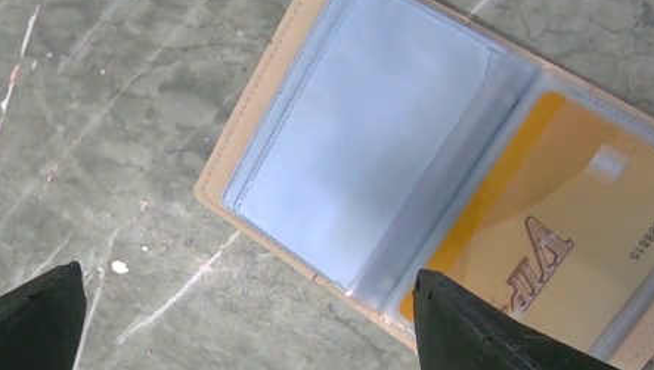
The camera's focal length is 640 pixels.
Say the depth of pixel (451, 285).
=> 13.1 cm
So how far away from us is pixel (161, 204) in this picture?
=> 25.6 cm
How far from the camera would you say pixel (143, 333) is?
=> 26.1 cm
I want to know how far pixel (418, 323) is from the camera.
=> 14.5 cm
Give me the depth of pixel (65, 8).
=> 26.5 cm
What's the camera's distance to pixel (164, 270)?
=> 25.6 cm
